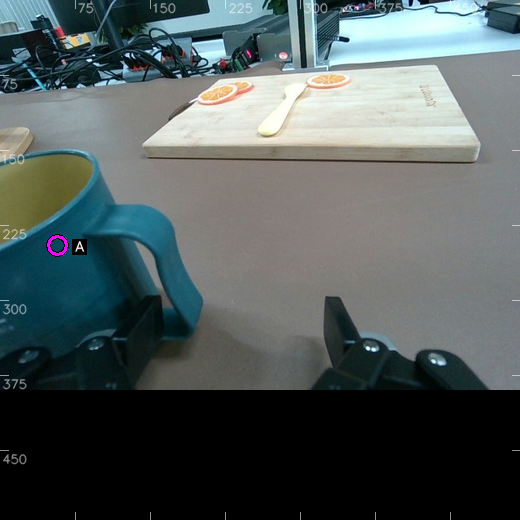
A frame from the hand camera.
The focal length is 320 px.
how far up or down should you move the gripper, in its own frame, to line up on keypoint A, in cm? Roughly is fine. 5 centimetres up
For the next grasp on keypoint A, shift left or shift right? left
